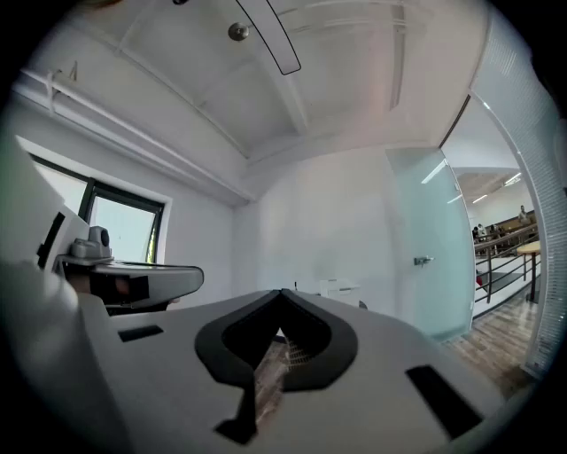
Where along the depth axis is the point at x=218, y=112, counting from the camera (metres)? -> About 1.84 m from the camera.
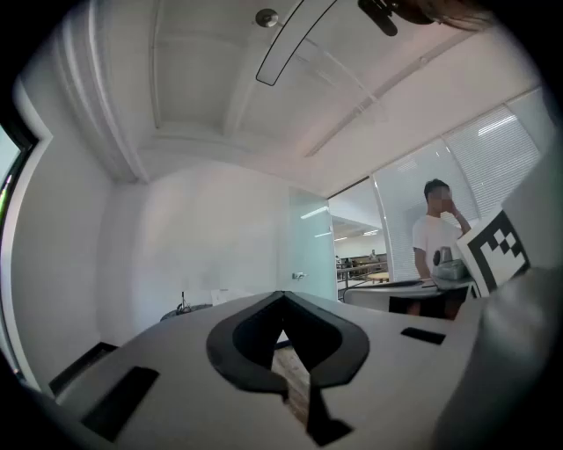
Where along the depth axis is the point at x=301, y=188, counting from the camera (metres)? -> About 2.16 m from the camera.
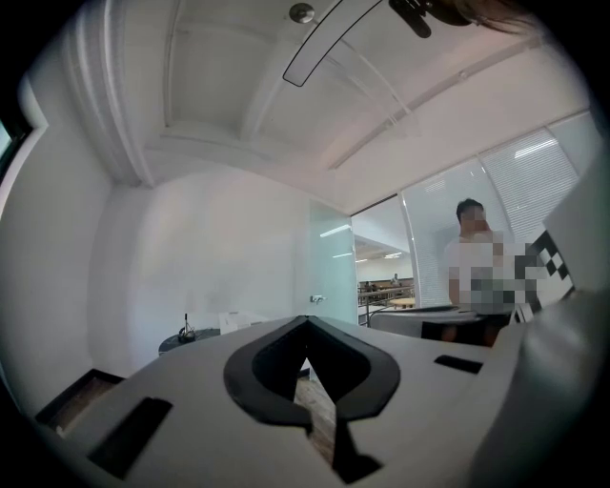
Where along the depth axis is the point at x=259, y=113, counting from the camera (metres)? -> About 1.53 m from the camera.
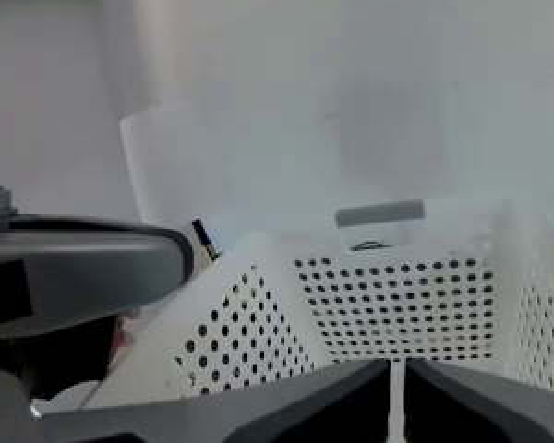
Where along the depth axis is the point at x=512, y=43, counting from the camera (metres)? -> About 0.25 m from the camera.
